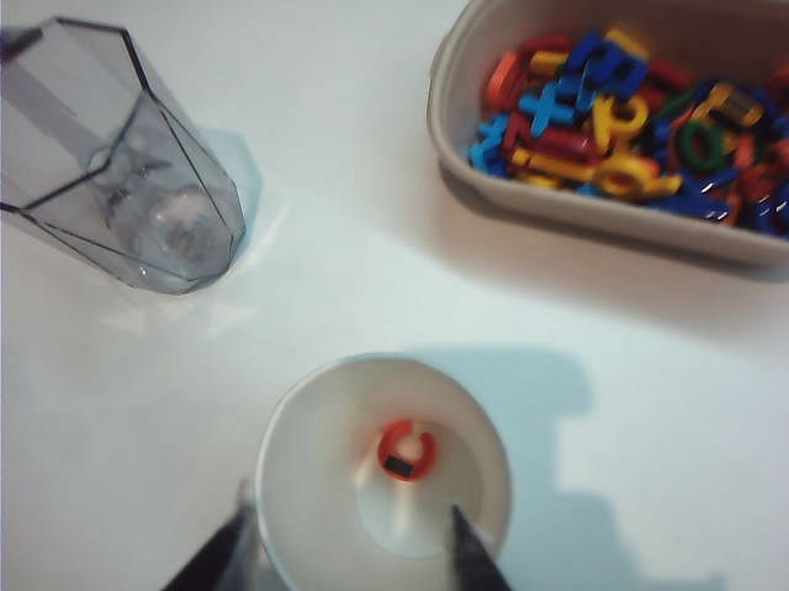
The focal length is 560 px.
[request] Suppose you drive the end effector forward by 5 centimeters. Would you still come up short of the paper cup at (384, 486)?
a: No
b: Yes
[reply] b: Yes
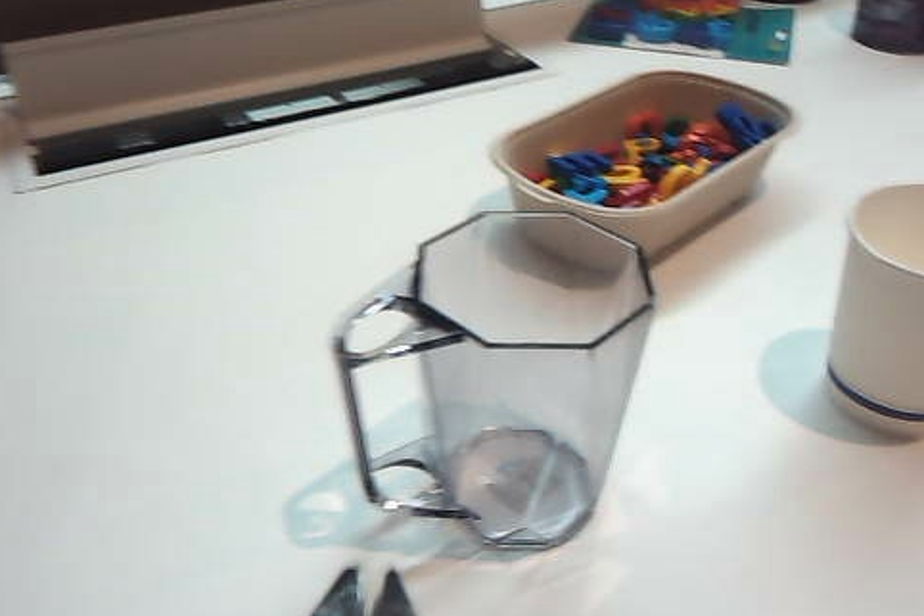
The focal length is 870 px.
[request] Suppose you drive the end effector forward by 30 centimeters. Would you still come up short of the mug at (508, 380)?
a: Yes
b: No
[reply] b: No
